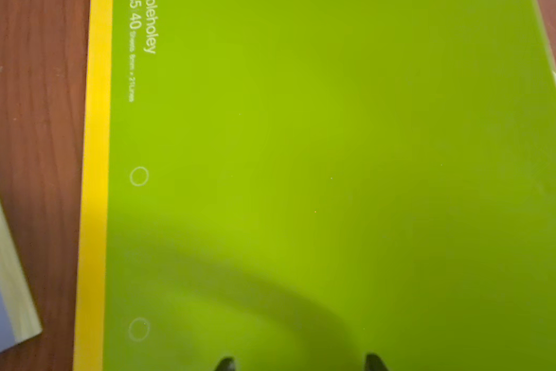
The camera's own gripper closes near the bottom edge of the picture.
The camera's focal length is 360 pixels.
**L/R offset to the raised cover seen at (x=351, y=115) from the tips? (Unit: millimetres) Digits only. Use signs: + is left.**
-15

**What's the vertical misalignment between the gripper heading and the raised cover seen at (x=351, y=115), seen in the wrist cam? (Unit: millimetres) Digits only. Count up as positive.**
+52

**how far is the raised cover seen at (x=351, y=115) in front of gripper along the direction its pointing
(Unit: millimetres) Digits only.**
41

